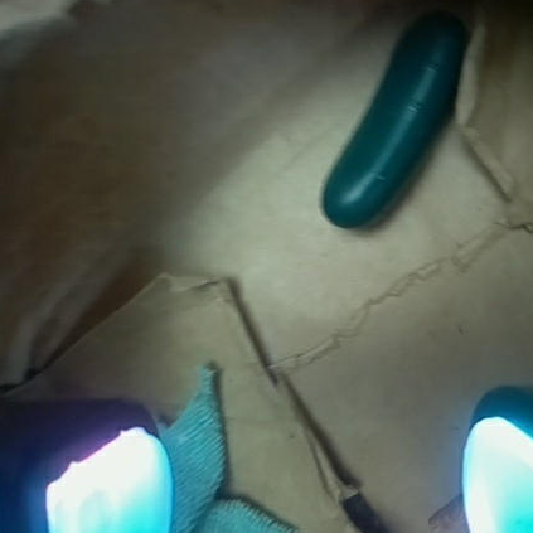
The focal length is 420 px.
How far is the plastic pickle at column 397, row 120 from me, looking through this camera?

12.5 centimetres

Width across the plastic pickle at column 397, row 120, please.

2.3 centimetres

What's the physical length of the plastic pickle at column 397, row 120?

7.2 centimetres

